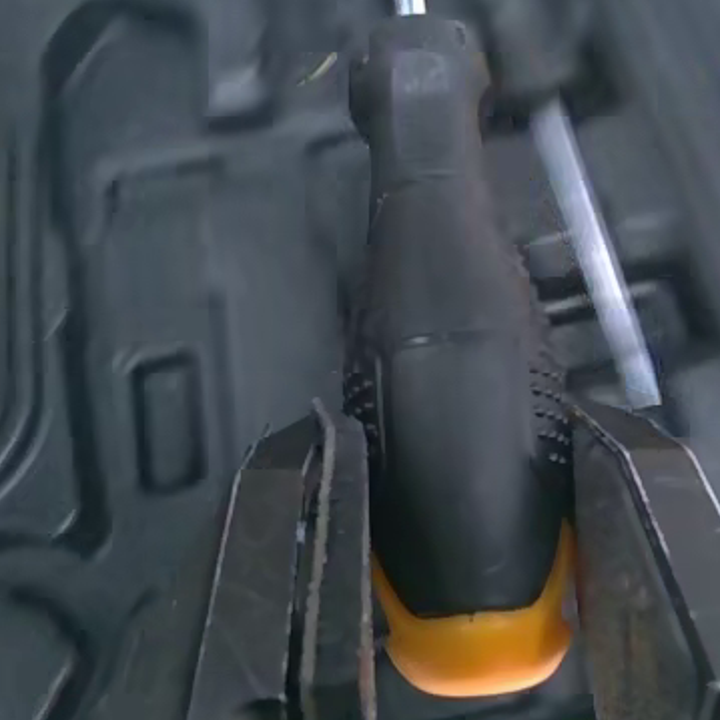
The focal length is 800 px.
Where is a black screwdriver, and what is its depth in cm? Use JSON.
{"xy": [452, 404], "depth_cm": 8.6}
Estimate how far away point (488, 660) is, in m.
0.08
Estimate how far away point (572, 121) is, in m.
0.18
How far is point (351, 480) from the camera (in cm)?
7.6
